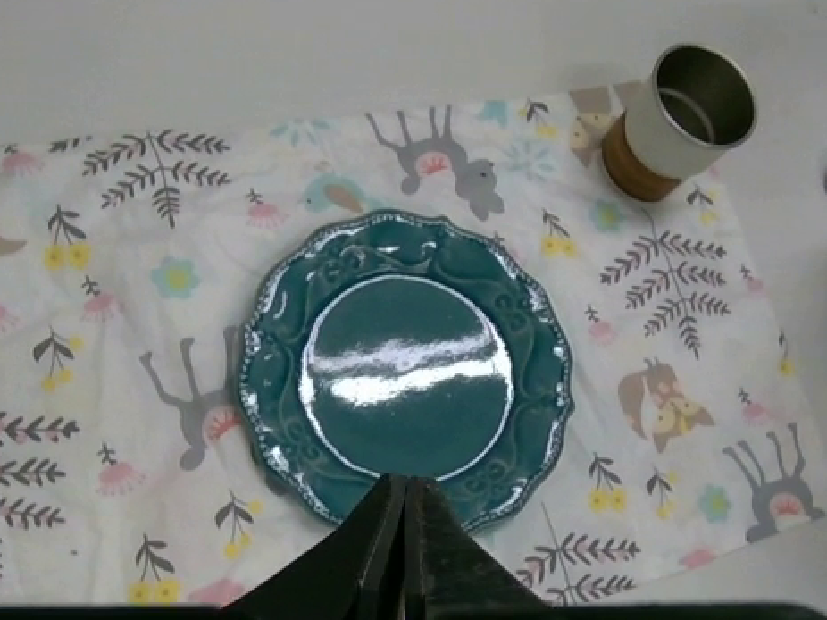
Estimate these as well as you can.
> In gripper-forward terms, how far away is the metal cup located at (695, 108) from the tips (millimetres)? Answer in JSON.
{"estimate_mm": 381}
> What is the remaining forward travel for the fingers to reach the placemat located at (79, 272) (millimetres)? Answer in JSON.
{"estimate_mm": 232}
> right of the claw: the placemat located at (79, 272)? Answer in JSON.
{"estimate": false}
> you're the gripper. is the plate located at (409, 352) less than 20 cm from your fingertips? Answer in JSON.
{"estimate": false}
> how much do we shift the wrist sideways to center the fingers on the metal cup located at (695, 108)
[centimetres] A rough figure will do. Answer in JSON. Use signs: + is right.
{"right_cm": 19}
